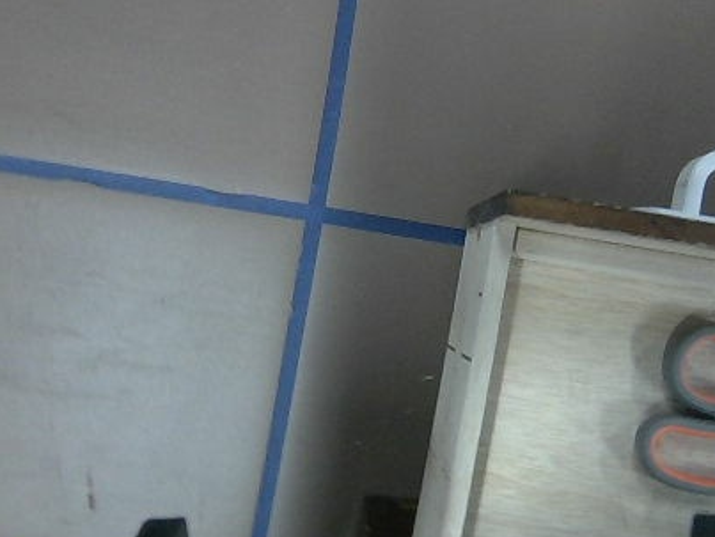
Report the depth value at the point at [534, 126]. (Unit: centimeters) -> 47.7cm or so.
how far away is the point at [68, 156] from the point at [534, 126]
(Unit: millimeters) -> The distance is about 262mm.
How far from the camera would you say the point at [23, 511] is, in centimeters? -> Close to 48.8cm.
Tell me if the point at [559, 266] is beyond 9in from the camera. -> Yes
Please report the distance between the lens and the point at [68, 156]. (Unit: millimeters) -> 470mm.
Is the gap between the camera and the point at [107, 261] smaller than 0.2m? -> No
